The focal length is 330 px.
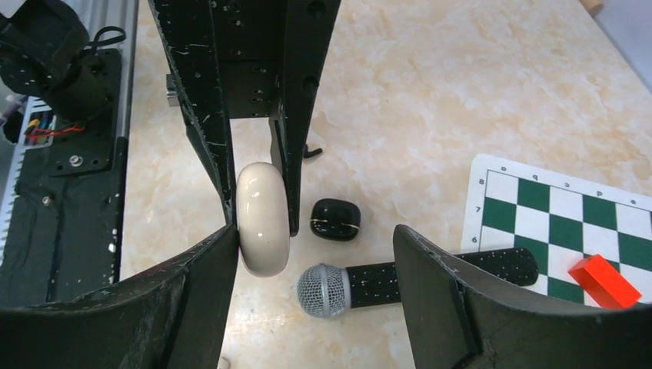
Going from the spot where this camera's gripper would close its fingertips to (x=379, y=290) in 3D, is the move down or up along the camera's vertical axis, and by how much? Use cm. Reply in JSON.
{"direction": "down", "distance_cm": 7.6}

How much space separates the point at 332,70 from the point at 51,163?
37.2cm

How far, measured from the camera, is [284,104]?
0.503 ft

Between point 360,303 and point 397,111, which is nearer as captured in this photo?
point 360,303

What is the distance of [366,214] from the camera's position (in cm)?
37.8

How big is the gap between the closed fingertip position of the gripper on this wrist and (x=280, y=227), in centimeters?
1.7

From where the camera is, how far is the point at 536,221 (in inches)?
14.75

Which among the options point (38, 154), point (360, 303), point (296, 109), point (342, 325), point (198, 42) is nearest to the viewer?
point (198, 42)

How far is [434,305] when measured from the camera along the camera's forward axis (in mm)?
98

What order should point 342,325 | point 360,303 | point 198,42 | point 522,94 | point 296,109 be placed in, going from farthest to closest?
1. point 522,94
2. point 342,325
3. point 360,303
4. point 296,109
5. point 198,42

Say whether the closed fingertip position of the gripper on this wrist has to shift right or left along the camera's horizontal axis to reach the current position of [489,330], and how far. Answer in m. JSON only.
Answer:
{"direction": "right", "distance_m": 0.037}

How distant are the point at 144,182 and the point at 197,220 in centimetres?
8.5

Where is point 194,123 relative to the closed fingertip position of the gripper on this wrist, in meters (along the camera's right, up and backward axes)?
(-0.055, 0.049, -0.001)

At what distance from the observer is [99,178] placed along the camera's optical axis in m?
0.392

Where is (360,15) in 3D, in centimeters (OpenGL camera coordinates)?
(5.4, 26.7, -51.7)

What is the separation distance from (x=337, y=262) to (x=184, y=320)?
276mm

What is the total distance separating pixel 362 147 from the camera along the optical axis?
1.365 ft

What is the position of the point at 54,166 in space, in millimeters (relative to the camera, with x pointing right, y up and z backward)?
(-323, 24, -390)

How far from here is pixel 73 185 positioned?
0.386m

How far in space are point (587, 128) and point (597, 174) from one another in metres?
0.068

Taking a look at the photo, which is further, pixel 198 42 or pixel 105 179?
pixel 105 179

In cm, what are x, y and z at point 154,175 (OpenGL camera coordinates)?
(-20.7, 1.3, -39.7)

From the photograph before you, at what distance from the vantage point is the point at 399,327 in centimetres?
32.8

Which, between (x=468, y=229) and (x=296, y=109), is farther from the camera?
(x=468, y=229)

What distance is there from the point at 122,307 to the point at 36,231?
16.10 inches

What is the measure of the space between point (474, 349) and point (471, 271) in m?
0.025

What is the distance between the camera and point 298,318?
1.087 feet
